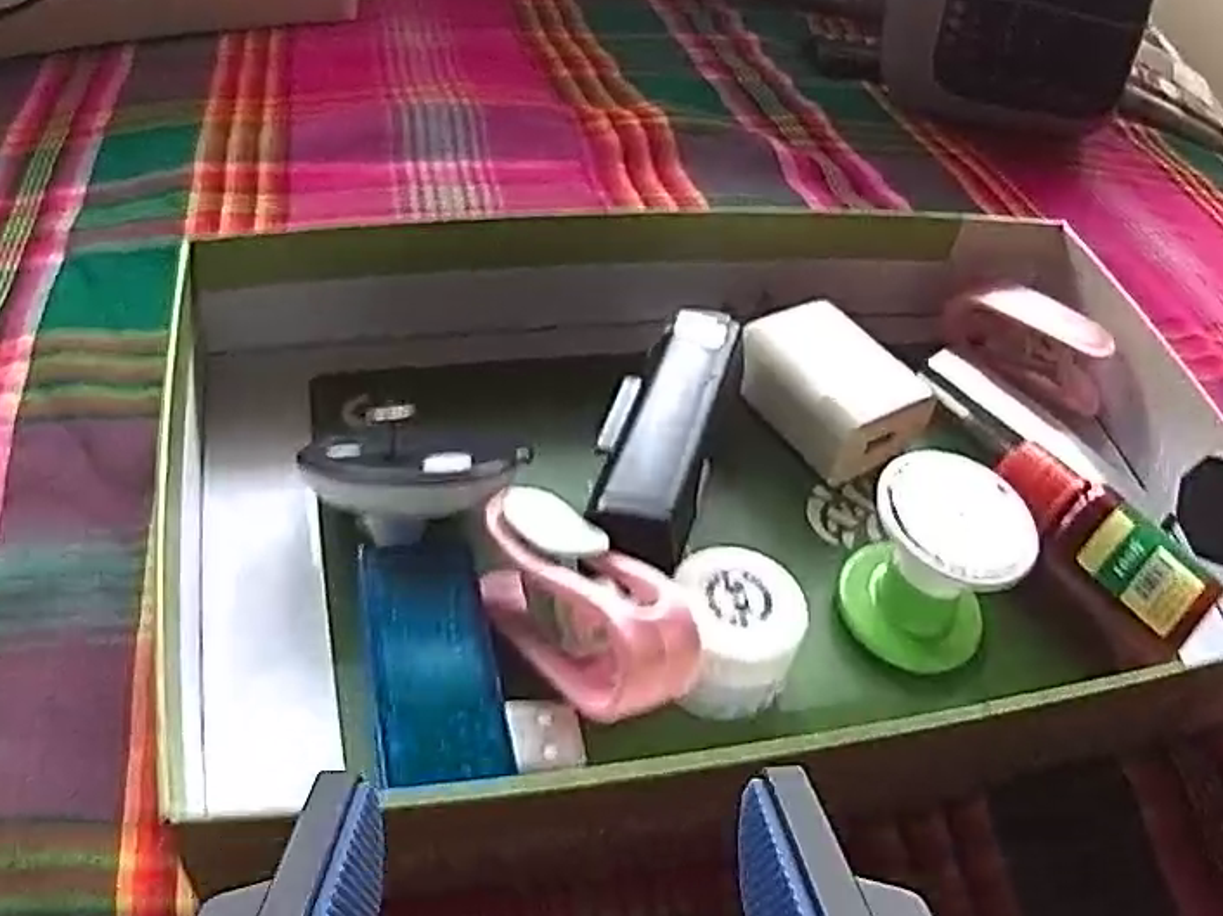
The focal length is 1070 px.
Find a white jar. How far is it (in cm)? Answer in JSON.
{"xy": [738, 631], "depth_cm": 18.9}
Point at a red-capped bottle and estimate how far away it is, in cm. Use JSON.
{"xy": [1111, 535], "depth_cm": 20.2}
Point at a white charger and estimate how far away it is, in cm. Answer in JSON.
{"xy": [834, 388], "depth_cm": 23.4}
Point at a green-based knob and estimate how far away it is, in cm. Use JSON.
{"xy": [929, 561], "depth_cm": 18.8}
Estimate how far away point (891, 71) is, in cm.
39.8
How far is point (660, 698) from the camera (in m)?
0.180
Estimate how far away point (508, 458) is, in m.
0.206
